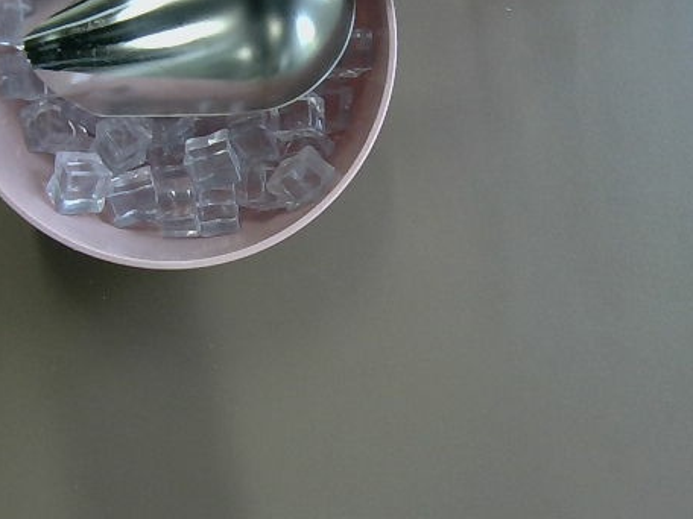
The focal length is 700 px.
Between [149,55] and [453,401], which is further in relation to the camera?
[453,401]

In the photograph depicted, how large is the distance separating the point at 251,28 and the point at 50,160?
124 millimetres

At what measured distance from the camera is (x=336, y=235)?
15.98 inches

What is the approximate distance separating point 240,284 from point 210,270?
0.062 ft

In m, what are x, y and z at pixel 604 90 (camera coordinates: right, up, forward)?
(0.151, 0.099, 0.414)

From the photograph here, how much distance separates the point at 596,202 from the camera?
41.4 cm

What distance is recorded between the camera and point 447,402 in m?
0.408

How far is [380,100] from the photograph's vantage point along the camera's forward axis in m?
0.310

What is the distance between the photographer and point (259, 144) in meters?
0.343

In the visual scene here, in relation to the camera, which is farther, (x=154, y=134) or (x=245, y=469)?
(x=245, y=469)

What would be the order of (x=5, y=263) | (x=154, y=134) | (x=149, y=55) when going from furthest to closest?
1. (x=5, y=263)
2. (x=154, y=134)
3. (x=149, y=55)

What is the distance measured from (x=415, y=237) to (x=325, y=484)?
0.152m

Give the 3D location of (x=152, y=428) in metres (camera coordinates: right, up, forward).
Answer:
(-0.111, -0.097, 0.399)

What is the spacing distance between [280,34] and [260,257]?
5.64 inches

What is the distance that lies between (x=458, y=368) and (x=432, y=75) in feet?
0.561

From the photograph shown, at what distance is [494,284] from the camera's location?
1.346 ft

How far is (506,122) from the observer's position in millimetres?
411

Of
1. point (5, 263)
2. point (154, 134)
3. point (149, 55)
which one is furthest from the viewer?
point (5, 263)

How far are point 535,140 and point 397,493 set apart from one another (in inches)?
8.69

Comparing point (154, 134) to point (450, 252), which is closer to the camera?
point (154, 134)

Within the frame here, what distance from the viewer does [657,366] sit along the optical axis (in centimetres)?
41.5

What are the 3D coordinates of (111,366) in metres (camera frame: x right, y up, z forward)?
(-0.134, -0.061, 0.398)

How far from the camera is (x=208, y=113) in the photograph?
33.1 cm
